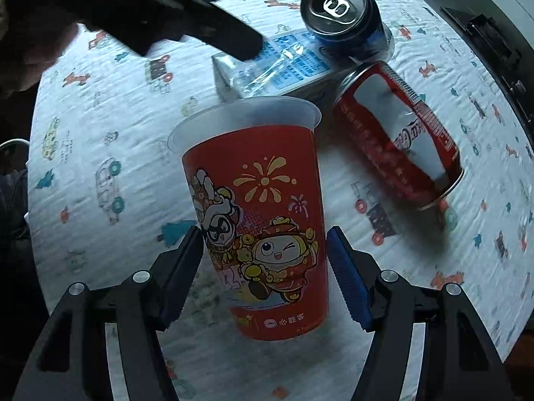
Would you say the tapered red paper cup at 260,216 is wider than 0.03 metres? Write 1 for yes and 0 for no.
1
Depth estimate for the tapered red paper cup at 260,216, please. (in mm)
about 98 millimetres
